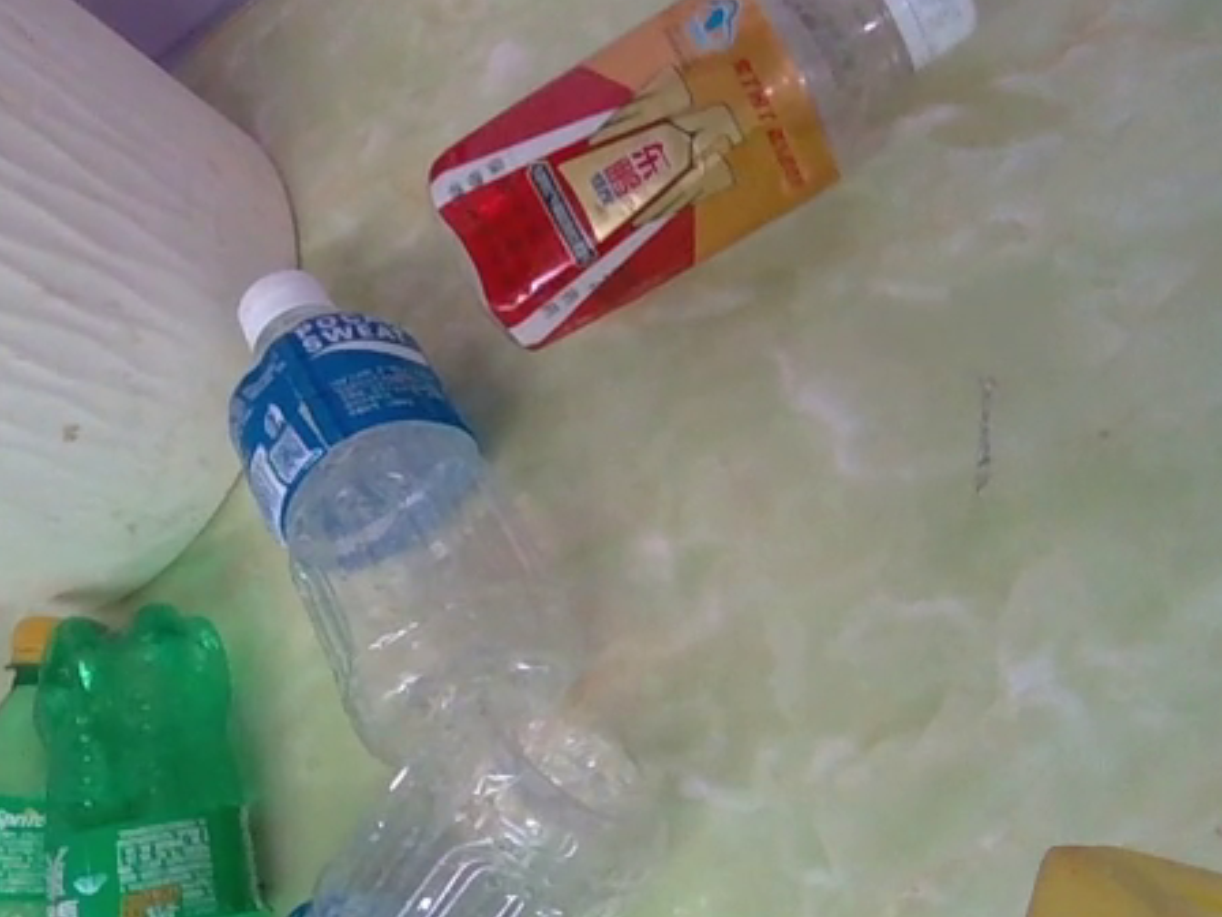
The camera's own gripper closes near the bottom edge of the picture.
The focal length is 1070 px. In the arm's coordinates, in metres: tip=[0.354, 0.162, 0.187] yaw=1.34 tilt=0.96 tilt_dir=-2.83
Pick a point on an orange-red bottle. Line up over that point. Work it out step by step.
Orange-red bottle: at (658, 154)
Going straight down, the gripper lands at: (980, 883)
Error right in the picture: about -0.030 m
Error up in the picture: about 0.162 m
Picture right, in the arm's axes = (cos(yaw), sin(yaw)) = (cos(1.34), sin(1.34)) = (0.229, 0.973)
Picture up, in the arm's axes = (-sin(yaw), cos(yaw)) = (-0.973, 0.229)
Move = error right * picture right + error up * picture up = -0.030 * (0.229, 0.973) + 0.162 * (-0.973, 0.229) = (-0.164, 0.008) m
Target = tip + move = (0.354, 0.162) + (-0.164, 0.008) = (0.190, 0.170) m
Distance to move = sqrt((-0.164)^2 + 0.008^2) = 0.164 m
Lined up already (within 0.02 m)? 0.164 >= 0.02, so no
